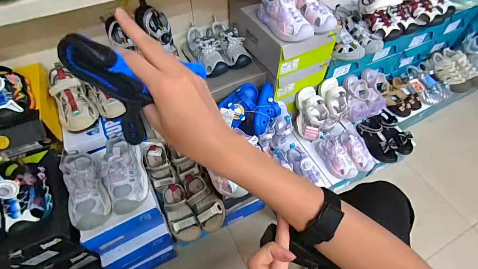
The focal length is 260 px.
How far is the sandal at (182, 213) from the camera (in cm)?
76.8
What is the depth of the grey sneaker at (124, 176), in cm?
65.9
